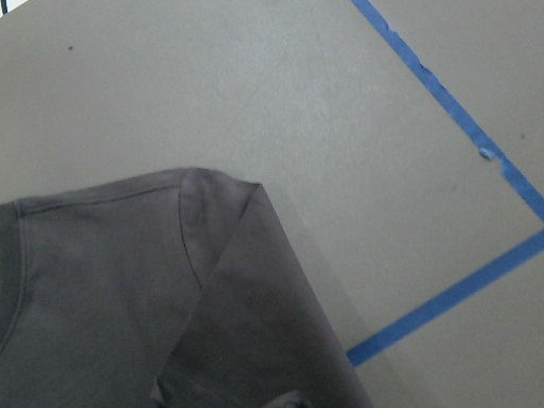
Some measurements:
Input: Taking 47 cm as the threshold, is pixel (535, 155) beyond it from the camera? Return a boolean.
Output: False
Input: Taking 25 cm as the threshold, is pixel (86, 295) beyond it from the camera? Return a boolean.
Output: True
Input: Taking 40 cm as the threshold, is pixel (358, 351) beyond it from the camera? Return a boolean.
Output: False
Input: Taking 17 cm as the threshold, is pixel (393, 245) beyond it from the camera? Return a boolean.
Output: True
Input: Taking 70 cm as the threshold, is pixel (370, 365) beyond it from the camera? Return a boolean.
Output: False
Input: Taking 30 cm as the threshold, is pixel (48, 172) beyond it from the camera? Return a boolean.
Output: True
